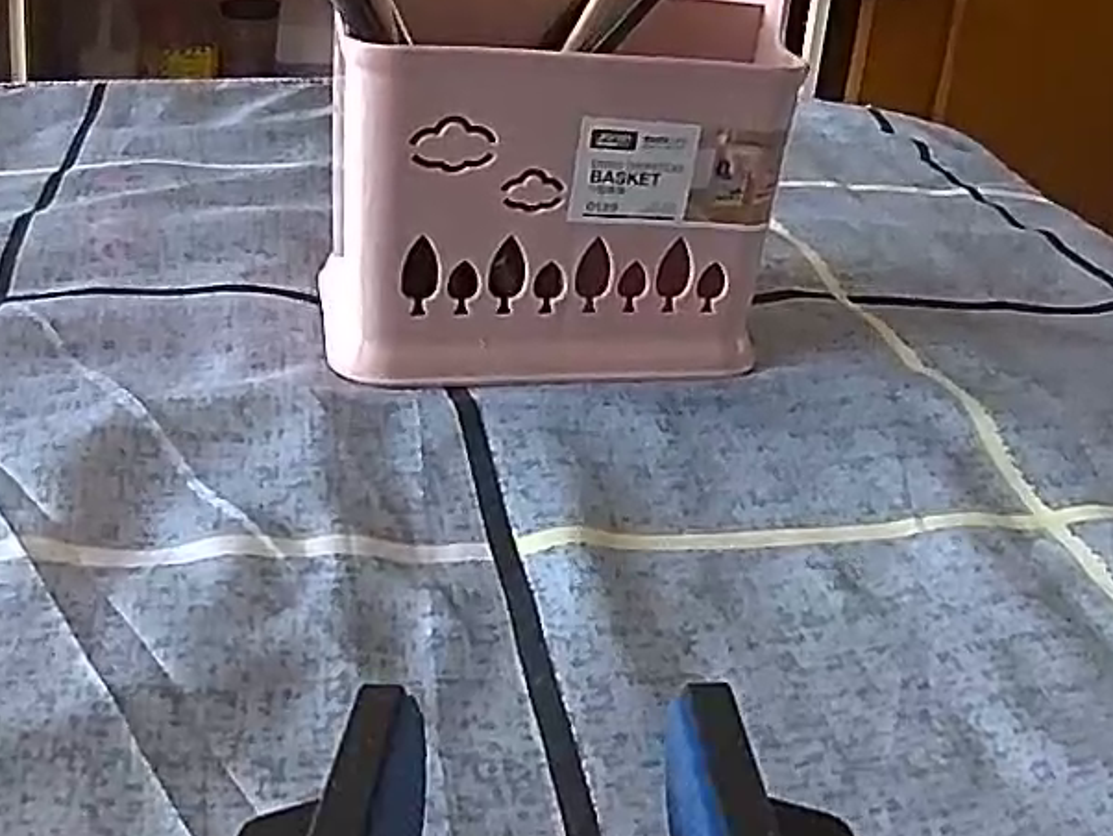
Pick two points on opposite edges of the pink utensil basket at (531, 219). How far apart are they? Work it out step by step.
Actual size ≈ 14.2 cm
Edges: (335, 143), (779, 173)
Size in the image = √((779 − 335)² + (173 − 143)²) = 445 px
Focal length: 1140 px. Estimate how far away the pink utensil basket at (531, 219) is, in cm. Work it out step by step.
Distance from the camera = focal length × actual size / size in the image = 1140 × 14.2 / 445 = 36.4 cm
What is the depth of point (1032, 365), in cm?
41.3
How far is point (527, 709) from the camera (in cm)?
24.2
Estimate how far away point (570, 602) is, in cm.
27.4
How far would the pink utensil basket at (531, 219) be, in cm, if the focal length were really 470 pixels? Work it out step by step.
Distance from the camera = focal length × actual size / size in the image = 470 × 14.2 / 445 = 15.0 cm
